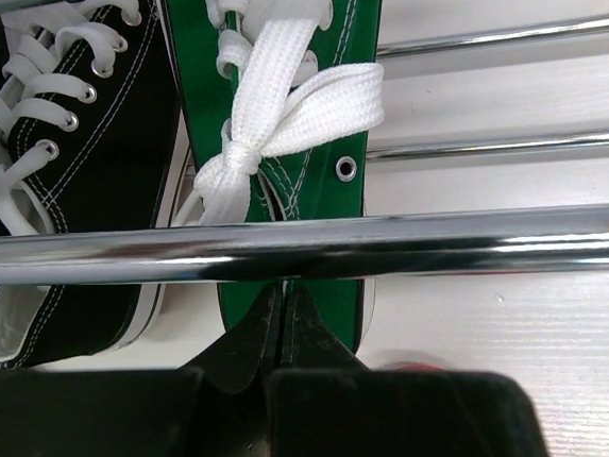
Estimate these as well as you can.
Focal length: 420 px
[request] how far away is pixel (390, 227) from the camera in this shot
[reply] 87 mm.
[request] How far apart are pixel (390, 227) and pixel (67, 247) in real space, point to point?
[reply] 73 mm.
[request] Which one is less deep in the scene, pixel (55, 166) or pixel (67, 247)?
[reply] Pixel (67, 247).
